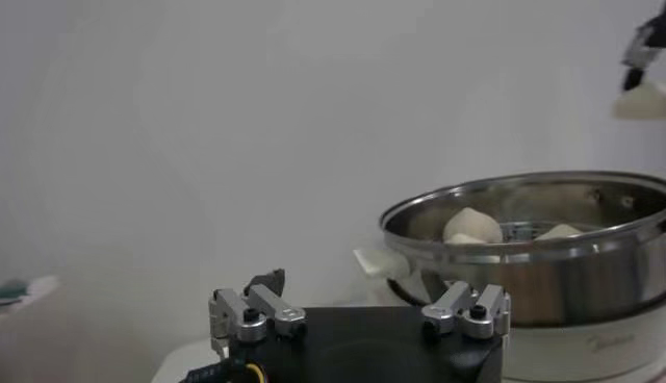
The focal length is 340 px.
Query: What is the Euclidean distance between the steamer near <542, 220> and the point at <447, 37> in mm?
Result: 387
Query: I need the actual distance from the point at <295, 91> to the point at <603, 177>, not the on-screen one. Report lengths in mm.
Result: 495
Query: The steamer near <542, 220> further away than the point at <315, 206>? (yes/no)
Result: no
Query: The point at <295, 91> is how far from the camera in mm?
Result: 638
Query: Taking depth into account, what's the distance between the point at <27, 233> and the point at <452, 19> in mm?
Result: 888
